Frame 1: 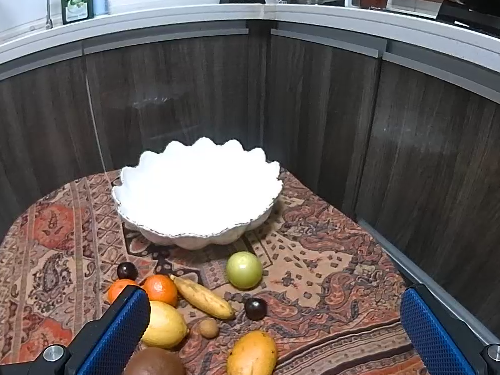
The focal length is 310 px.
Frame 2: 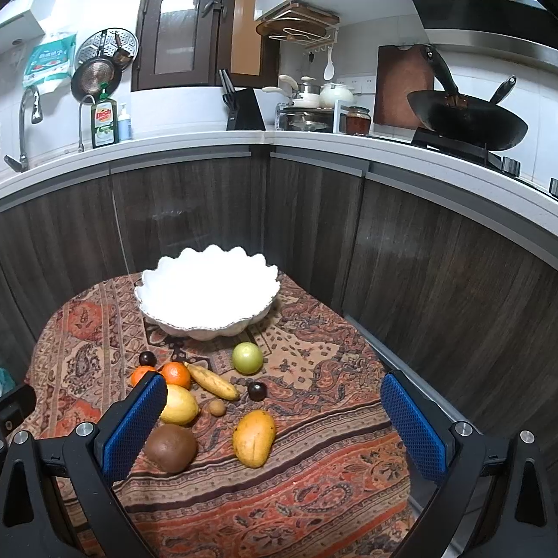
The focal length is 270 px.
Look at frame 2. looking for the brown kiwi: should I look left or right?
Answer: Left.
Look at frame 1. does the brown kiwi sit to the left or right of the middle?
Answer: Left.
